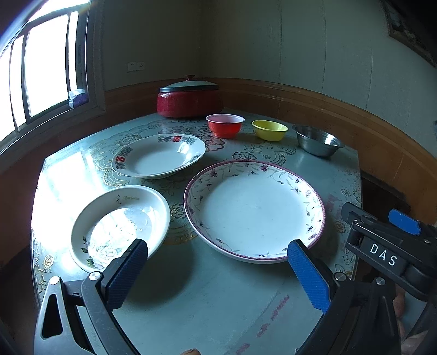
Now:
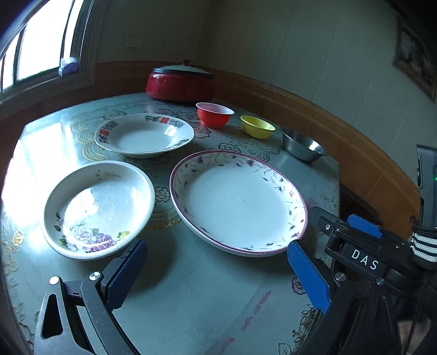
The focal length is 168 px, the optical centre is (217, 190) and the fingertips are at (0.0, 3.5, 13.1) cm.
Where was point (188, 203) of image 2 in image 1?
[203, 216]
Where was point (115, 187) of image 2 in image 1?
[135, 209]
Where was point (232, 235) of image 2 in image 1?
[248, 243]
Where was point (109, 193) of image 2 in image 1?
[129, 215]
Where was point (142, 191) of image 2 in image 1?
[159, 210]
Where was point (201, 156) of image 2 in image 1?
[214, 169]
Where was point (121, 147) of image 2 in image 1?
[138, 171]
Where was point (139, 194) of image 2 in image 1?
[157, 213]
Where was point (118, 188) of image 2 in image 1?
[138, 210]
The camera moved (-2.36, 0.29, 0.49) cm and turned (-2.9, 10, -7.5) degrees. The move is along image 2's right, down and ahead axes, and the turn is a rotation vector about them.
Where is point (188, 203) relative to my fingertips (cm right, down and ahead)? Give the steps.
Match in image 1: (203, 216)
Lens distortion: small
With the camera's turn undone = (203, 216) rotated by (2.9, -10, 7.5) degrees = (170, 204)
Parallax in x = 170 - 188 = -18 px
Pixels from centre = 170 - 217 = -47 px
Depth = (focal length × move right - pixels from centre × move ahead) / parallax = (168 × (-2.36) - (-47) × 0.49) / (-18) = (-396.48 - (-23.03)) / (-18) = -373.45 / (-18) = 20.7 cm
Right of the camera = (x - centre x) × depth / focal length = (188 - 217) × 20.7 / 168 = -3.6 cm
Down from the camera = (y - centre y) × depth / focal length = (203 - 190) × 20.7 / 168 = 1.6 cm
From the fingertips = (right, down, depth) - fingertips = (-3.6, 1.6, 20.7) - (0.0, 3.5, 13.1) = (-3.6, -1.9, 7.6) cm
Is that point where the fingertips would close? no
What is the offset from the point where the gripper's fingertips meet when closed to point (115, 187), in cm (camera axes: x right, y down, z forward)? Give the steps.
Match in image 1: (135, 209)
Lens distortion: too large to triangulate
Depth ≈ 20.2 cm
Right of the camera ≈ -14.0 cm
Down from the camera ≈ -0.4 cm
From the fingertips = (right, down, depth) - fingertips = (-14.0, -0.4, 20.2) - (0.0, 3.5, 13.1) = (-14.0, -3.9, 7.1) cm
Is that point where the fingertips would close? no
